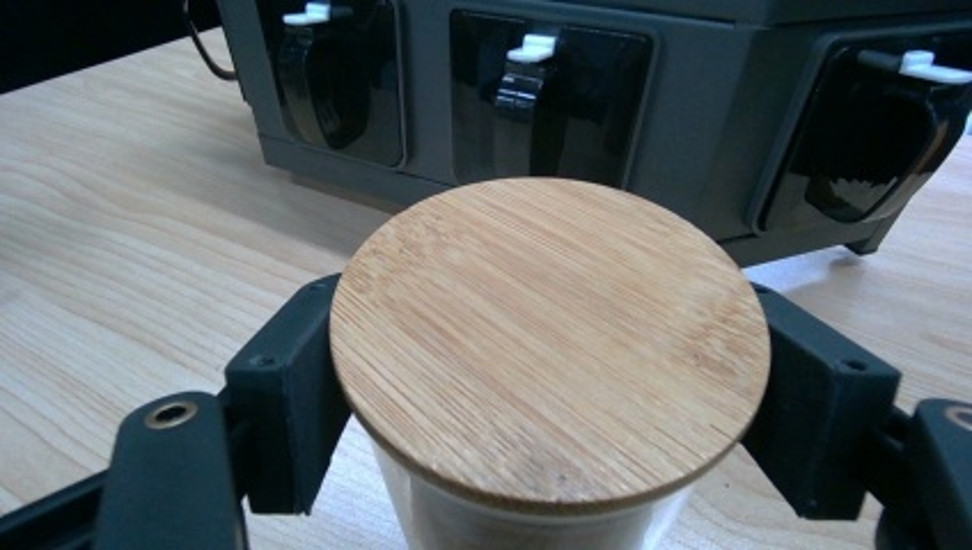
Q1. Teleop here, how wide is the bamboo lid so I can set the jaws?
A1. Probably around 5.3 cm.

Q2. I'm wondering how far the bamboo lid at x=551, y=340 is from the white lever at x=920, y=67.
A2. About 20.5 cm, straight-line.

